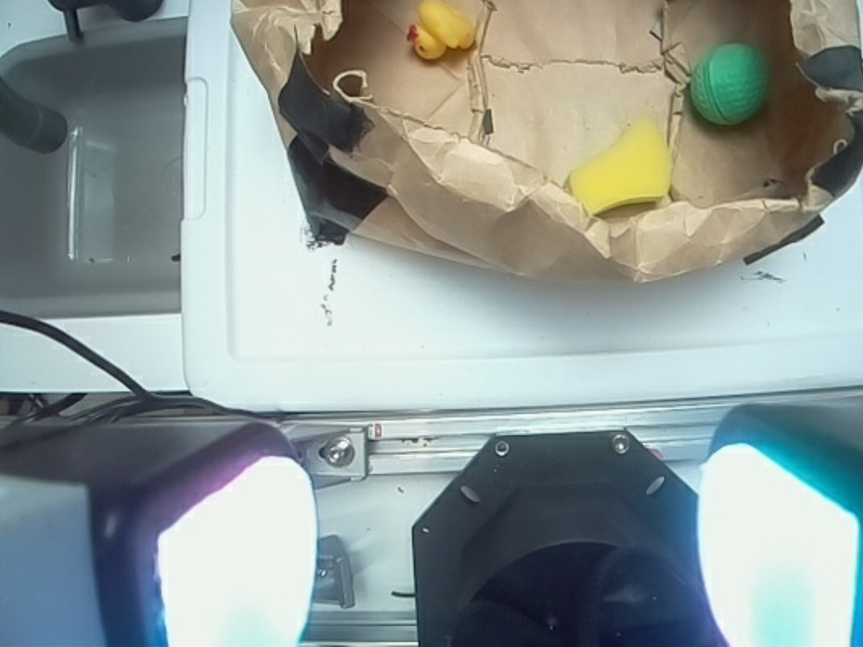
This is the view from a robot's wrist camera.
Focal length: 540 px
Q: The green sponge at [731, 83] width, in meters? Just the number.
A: 0.039
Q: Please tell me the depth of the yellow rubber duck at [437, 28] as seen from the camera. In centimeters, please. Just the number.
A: 28.7
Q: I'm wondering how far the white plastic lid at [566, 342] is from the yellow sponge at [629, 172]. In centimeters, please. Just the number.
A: 9.5
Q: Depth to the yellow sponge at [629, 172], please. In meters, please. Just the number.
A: 0.271
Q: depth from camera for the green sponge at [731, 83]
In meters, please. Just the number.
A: 0.263
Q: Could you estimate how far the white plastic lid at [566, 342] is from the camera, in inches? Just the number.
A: 11.3
